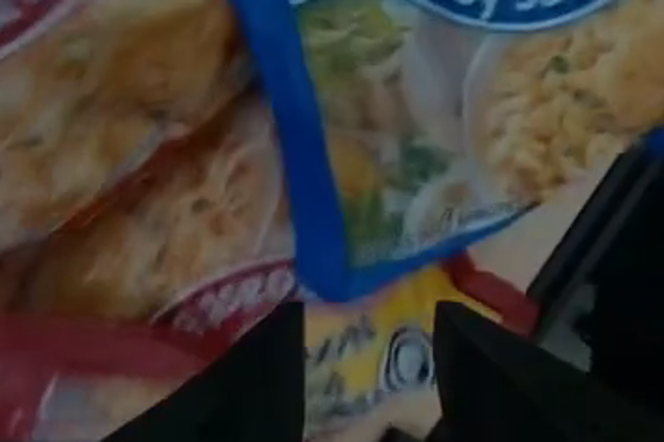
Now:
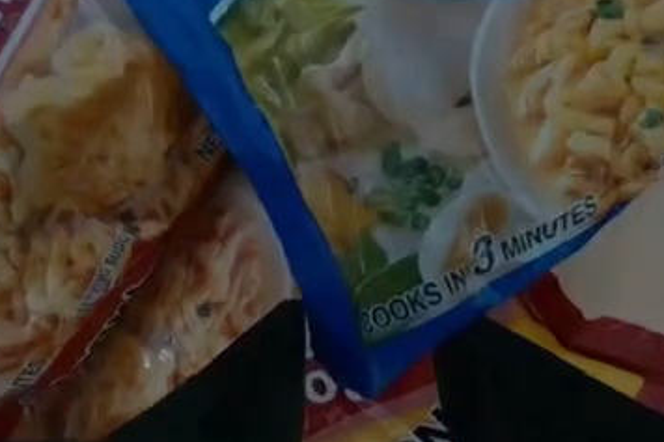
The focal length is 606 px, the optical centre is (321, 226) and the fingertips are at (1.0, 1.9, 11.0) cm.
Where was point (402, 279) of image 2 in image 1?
[390, 227]
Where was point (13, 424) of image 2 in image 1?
out of view
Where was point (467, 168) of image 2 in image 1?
[452, 160]
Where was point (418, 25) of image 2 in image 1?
[439, 46]
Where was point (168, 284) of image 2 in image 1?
[169, 177]
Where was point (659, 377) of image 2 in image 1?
[512, 318]
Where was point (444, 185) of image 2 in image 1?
[434, 169]
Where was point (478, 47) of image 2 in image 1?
[472, 71]
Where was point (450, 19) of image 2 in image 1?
[458, 46]
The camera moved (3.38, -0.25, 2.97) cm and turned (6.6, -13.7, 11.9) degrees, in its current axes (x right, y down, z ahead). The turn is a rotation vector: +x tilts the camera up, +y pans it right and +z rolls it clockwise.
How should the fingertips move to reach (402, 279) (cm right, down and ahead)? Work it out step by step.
Match in image 1: (390, 227)
Lens distortion: small
Without the rotation = (390, 227) rotated by (-6.6, 13.7, -11.9) degrees = (550, 268)
Disparity in x = 550 - 402 = 148 px
Pixels from centre = 550 - 321 = 229 px
Depth = (focal length · move right - pixels from centre · move ahead) / disparity = (606 · 3.38 - 229 · 2.97) / 148 = (2048.28 - 680.13) / 148 = 1368.15 / 148 = 9.2 cm
Right of the camera = (x - centre x) · depth / focal length = (402 - 321) · 9.2 / 606 = 1.2 cm
Down from the camera = (y - centre y) · depth / focal length = (279 - 226) · 9.2 / 606 = 0.8 cm
Offset = (right, down, depth) - fingertips = (1.2, 0.8, 9.2) - (1.0, 1.9, 11.0) = (0.2, -1.1, -1.8) cm
Between the fingers? maybe
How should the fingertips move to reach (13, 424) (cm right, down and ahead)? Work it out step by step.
Match in image 1: out of view, so can't triangulate
Estimated depth ≈ 13.2 cm
Right of the camera = (x - centre x) · depth / focal length = (13 - 321) · 13.2 / 606 = -6.7 cm
Down from the camera = (y - centre y) · depth / focal length = (424 - 226) · 13.2 / 606 = 4.3 cm
Offset = (right, down, depth) - fingertips = (-6.7, 4.3, 13.2) - (1.0, 1.9, 11.0) = (-7.7, 2.4, 2.2) cm
Between the fingers? no
